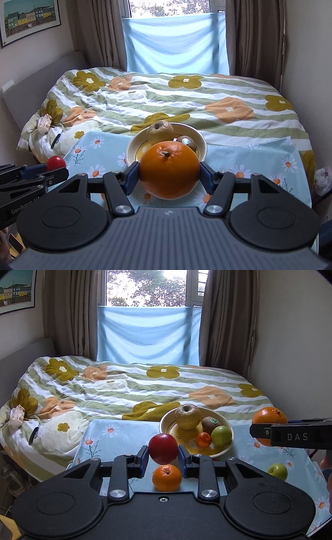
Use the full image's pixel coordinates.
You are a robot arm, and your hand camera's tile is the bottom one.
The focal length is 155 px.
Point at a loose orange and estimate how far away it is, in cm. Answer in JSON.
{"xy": [166, 477], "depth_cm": 27.4}
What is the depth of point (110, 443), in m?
0.389
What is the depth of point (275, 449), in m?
0.372
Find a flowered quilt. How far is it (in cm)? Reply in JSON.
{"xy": [128, 386], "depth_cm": 104.5}
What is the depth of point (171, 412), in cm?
45.2
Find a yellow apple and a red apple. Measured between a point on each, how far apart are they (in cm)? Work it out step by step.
Yellow apple: pixel (187, 416), depth ≈ 39.5 cm
Red apple: pixel (163, 448), depth ≈ 13.9 cm
Gap in the image plane ≈ 6.8 cm
Depth gap = 39.5 − 13.9 = 25.6 cm
Distance = √(gap in the image plane² + depth gap²) = √(6.8² + 25.6²) = 26.5 cm
